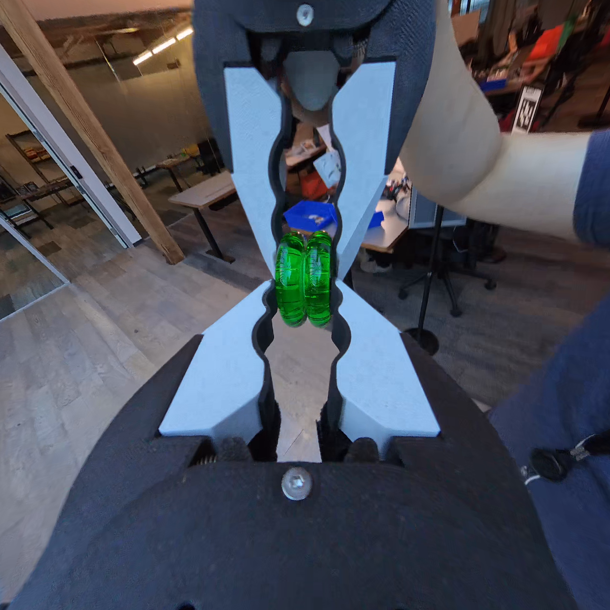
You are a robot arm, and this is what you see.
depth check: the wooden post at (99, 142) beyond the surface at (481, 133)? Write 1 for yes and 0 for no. 1
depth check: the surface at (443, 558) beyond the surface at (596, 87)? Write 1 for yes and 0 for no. 0
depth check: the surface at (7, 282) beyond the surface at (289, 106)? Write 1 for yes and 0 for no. 1
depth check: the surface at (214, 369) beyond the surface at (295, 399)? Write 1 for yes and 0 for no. 0
